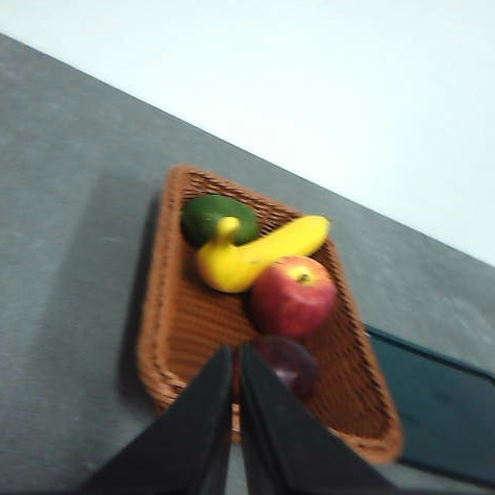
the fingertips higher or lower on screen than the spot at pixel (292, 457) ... Higher.
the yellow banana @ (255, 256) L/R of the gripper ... Right.
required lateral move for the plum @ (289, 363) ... Right.
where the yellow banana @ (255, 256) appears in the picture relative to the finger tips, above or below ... Above.
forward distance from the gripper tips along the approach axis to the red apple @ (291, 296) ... 241 millimeters.
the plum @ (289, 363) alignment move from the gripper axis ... 35 millimeters right / 116 millimeters down.
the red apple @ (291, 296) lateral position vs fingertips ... 44 millimeters right.
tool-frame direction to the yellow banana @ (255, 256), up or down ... Down.
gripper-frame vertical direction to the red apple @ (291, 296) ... Down.
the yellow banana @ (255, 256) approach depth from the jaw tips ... 295 millimeters.
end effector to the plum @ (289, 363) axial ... 168 millimeters.
